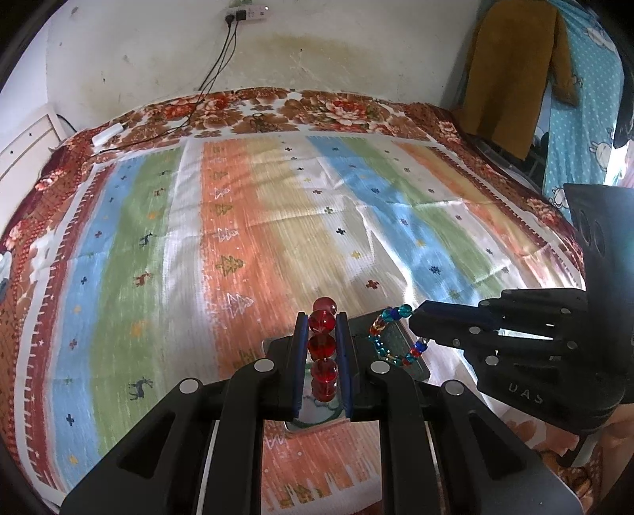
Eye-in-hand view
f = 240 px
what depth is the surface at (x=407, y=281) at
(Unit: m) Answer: The surface at (x=407, y=281) sits about 0.365 metres away.
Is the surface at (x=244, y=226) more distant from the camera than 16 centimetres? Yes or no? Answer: Yes
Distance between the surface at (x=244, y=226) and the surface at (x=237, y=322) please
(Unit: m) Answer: Estimated: 0.182 metres.
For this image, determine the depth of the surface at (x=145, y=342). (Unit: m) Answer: Maybe 0.232 metres.
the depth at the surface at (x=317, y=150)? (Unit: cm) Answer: 63.6 centimetres or so.
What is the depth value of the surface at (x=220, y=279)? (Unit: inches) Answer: 12.6 inches or so.
